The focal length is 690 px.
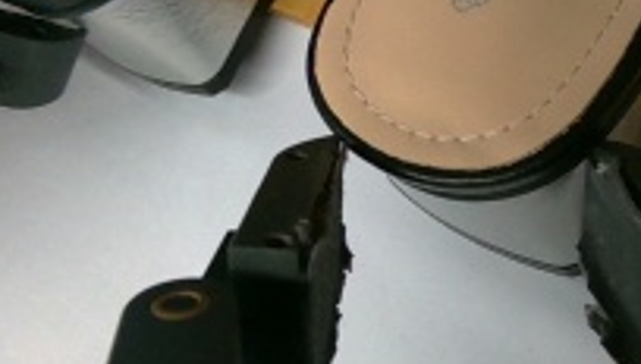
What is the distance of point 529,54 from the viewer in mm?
101

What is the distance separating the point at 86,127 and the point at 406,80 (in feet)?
0.48

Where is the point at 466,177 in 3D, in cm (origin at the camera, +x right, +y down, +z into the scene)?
(2.2, -0.1, 9.9)

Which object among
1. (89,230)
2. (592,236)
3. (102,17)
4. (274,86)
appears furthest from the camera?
(89,230)

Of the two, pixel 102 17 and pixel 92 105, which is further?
pixel 92 105

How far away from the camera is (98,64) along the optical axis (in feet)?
0.75

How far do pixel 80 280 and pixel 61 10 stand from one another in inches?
3.59

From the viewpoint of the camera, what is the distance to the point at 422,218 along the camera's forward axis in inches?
6.50

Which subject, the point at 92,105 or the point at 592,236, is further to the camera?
the point at 92,105

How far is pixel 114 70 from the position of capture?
8.89 inches

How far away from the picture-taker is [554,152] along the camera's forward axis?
0.310 ft

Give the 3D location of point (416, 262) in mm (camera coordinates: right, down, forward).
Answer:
(23, 19, 163)

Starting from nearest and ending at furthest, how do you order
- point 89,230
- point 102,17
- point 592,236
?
point 592,236, point 102,17, point 89,230

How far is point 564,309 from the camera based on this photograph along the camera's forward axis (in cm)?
14.5

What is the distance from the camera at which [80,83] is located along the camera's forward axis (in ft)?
0.76

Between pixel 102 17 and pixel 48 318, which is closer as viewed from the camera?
pixel 102 17

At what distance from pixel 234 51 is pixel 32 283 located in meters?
0.10

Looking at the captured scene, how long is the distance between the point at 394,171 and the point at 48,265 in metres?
0.15

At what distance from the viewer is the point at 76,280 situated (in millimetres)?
213

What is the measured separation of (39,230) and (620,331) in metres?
0.19

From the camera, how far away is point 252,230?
77mm

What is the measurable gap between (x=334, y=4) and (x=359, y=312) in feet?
0.26

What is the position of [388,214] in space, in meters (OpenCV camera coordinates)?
(0.017, 0.008, 0.169)
